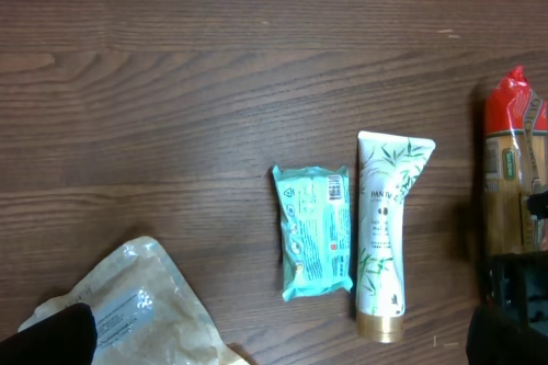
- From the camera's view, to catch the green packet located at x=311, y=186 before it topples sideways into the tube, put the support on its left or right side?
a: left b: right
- b: right
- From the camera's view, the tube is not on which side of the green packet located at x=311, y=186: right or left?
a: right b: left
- b: left
